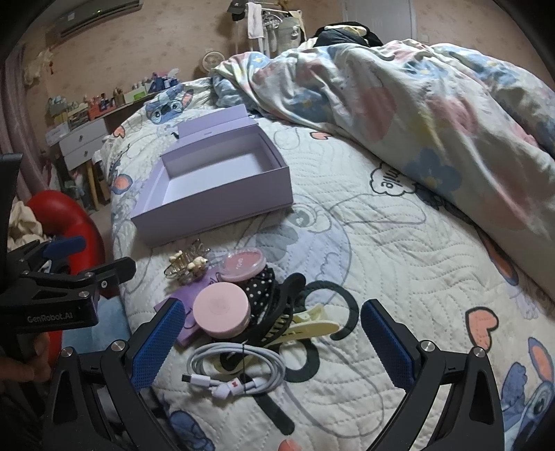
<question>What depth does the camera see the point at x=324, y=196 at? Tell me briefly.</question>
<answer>It's about 30.9 cm away.</answer>
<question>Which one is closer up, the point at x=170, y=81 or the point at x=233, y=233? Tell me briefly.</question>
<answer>Going with the point at x=233, y=233.</answer>
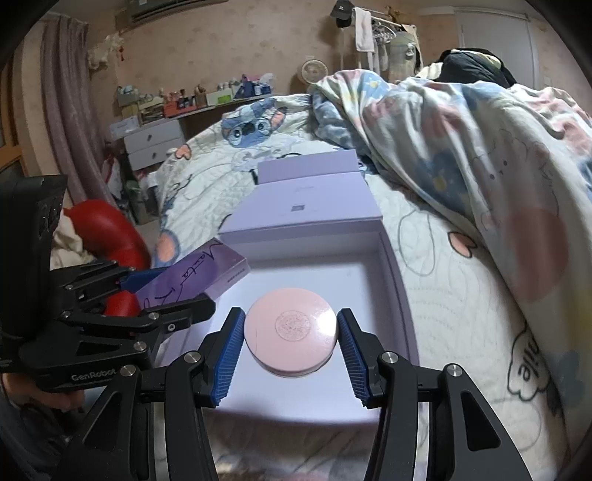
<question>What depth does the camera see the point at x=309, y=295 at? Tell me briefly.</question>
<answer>It's about 12.0 cm away.</answer>
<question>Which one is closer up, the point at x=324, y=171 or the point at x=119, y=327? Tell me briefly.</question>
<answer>Going with the point at x=119, y=327.</answer>
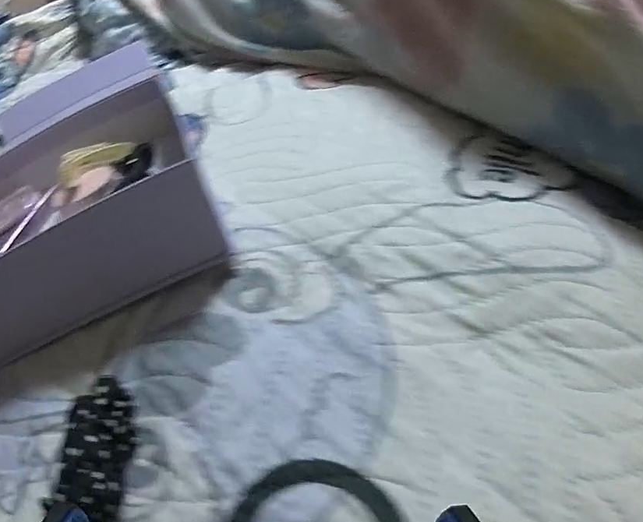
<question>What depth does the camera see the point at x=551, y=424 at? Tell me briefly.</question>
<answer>It's about 16.4 cm away.</answer>
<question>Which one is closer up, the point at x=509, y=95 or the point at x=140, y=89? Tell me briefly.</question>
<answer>Going with the point at x=509, y=95.</answer>
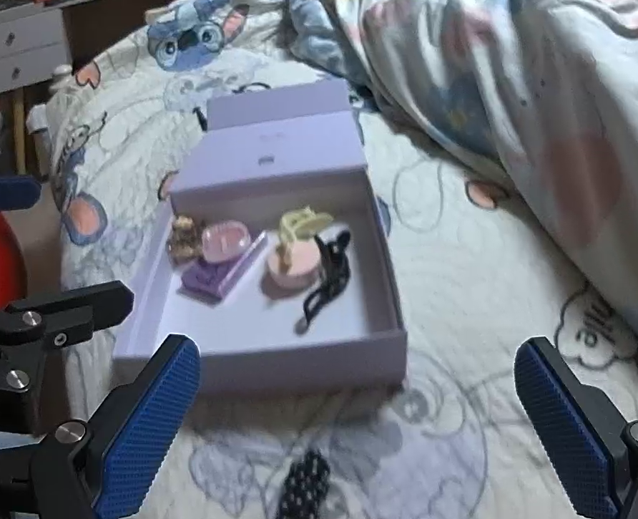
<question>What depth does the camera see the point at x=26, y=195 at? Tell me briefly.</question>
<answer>It's about 20.0 cm away.</answer>
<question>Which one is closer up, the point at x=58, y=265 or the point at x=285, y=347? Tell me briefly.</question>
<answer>Going with the point at x=285, y=347.</answer>
